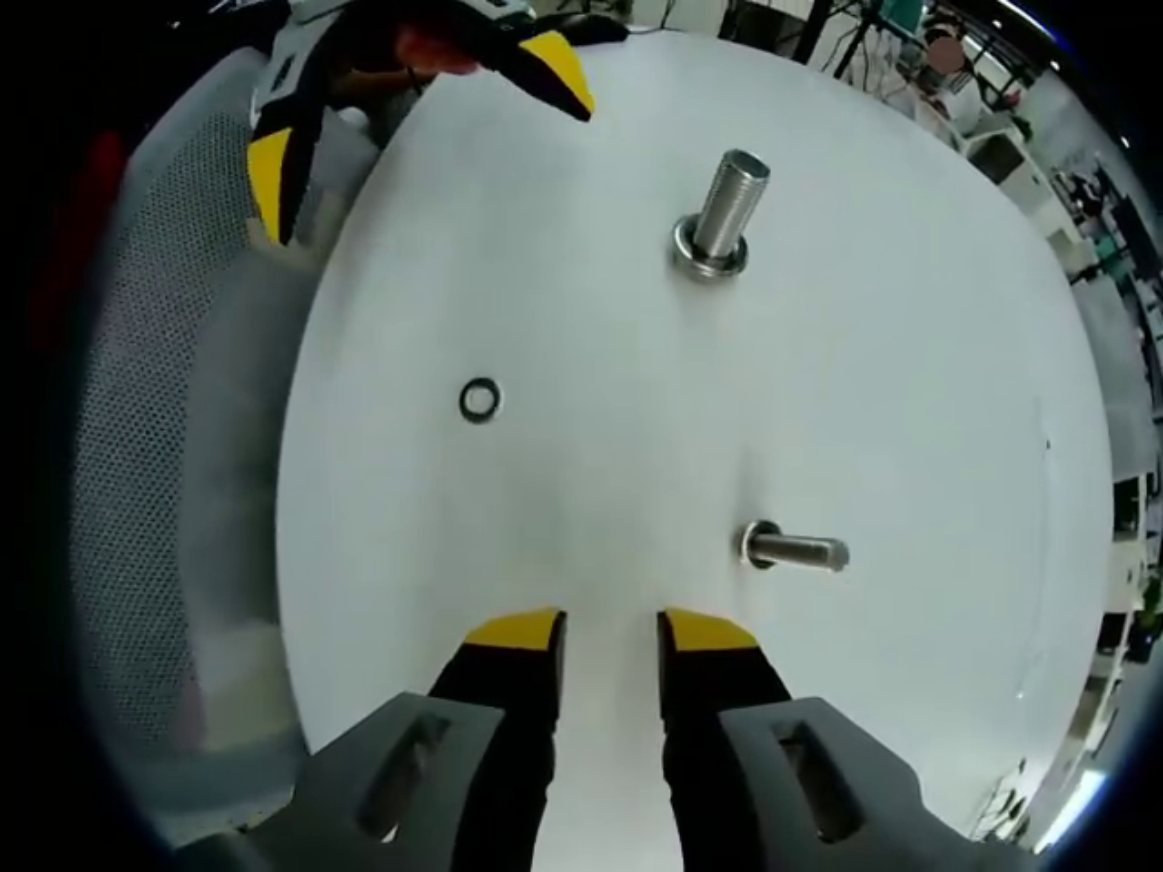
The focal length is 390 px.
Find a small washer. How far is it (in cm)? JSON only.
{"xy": [482, 391], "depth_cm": 15.4}
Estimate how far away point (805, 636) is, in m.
0.14
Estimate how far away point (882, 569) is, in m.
0.15
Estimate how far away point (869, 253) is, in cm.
18.0
